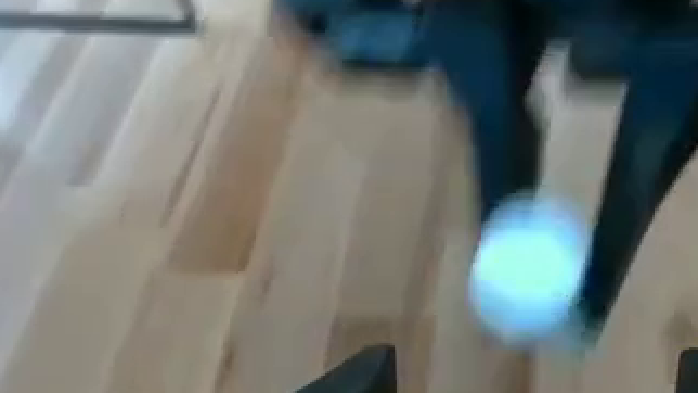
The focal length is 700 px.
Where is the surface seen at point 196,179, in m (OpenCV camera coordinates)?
(-0.074, -0.008, 0.373)

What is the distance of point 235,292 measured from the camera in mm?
328

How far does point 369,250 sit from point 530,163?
5.73 inches

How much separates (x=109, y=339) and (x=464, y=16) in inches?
8.43

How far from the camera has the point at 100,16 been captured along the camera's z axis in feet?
1.529

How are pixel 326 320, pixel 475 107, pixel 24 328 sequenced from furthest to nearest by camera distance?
pixel 24 328, pixel 326 320, pixel 475 107

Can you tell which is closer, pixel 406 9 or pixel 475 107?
pixel 475 107

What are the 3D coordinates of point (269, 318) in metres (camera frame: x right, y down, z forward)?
(-0.033, 0.053, 0.316)

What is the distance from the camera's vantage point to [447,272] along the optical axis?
31.4 centimetres

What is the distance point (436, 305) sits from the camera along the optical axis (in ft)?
1.003

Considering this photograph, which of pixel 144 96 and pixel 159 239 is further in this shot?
pixel 144 96

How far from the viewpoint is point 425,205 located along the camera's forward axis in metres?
0.339

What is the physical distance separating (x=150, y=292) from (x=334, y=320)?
8.6 centimetres

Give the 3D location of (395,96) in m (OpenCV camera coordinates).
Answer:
(0.026, -0.053, 0.387)

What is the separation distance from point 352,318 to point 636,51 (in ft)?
0.562

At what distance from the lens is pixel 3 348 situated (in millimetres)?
330

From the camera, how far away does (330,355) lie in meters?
0.300

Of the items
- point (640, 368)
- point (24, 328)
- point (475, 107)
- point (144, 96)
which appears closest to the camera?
point (475, 107)

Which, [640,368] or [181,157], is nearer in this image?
[640,368]

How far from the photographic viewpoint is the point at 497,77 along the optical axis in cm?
19.4

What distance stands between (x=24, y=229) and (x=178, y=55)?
12.9cm

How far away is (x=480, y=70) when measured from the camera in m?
0.197

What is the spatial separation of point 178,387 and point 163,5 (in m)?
0.254
